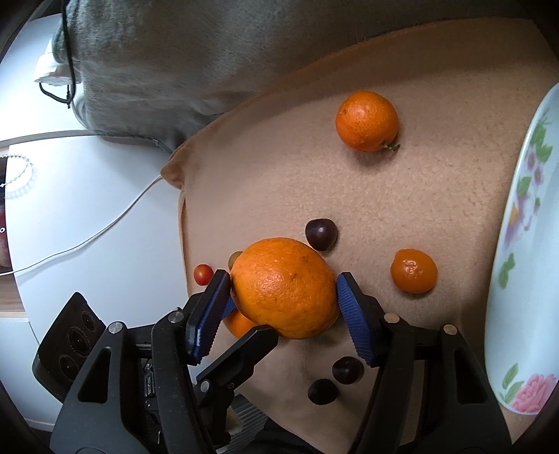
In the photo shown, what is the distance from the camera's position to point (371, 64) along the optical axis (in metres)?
0.11

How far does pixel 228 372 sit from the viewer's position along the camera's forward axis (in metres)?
0.09

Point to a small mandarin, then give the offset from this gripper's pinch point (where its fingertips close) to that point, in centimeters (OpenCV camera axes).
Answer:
(367, 121), offset (4.2, -8.6, -3.6)

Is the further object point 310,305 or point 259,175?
point 259,175

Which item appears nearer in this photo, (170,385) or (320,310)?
(170,385)

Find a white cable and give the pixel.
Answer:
(87, 241)

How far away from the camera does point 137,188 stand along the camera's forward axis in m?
0.30

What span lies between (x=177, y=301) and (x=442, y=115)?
1.477ft

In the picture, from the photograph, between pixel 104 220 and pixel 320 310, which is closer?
pixel 320 310

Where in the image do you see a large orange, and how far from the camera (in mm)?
(285,288), 100 mm

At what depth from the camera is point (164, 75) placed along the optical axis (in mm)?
117

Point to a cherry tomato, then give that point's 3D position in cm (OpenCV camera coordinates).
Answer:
(203,274), at (-11.2, 7.9, 29.2)

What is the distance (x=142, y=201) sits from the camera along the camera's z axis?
0.31 m

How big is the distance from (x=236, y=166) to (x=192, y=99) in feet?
0.29

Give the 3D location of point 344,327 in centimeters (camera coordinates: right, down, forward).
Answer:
(4.8, 8.2, 14.5)

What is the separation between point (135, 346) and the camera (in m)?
0.06

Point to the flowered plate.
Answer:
(524,244)

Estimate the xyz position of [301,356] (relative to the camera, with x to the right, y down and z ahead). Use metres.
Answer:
(0.020, 0.134, 0.180)

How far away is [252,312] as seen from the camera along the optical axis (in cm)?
10.5

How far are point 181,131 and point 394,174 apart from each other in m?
0.29

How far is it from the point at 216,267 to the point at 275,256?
8.08 inches

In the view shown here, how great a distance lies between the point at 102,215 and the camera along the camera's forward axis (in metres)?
0.26
